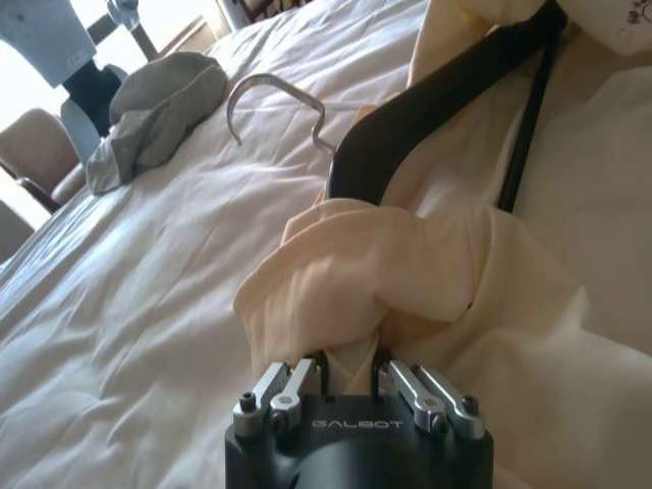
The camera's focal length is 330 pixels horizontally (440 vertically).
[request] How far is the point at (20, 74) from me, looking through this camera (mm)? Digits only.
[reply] 2593
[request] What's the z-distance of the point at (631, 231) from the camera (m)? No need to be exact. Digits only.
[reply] 0.18
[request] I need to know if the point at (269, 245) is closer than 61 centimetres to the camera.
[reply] yes
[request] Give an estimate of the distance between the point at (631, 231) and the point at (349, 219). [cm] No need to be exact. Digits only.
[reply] 15
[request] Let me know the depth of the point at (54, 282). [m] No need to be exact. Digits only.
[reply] 0.64
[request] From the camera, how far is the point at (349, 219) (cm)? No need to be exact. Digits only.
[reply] 20
